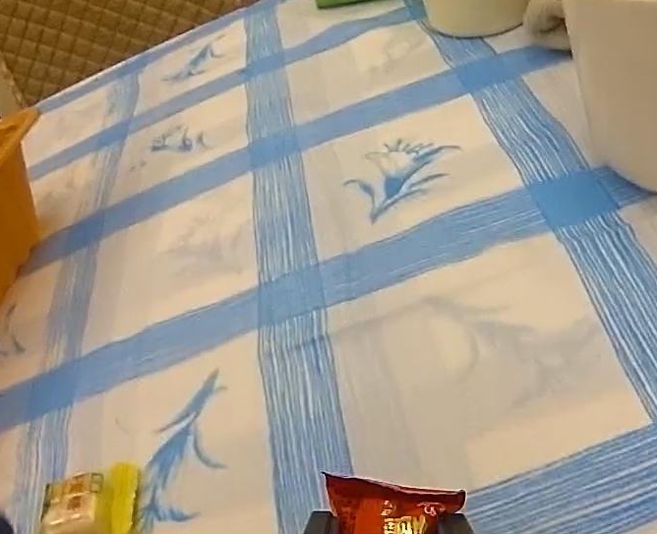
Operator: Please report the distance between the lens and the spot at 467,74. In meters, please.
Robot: approx. 0.364 m
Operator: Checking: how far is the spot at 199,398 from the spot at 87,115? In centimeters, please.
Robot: approx. 34.3 cm
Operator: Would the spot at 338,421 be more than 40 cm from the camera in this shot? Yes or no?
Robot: no
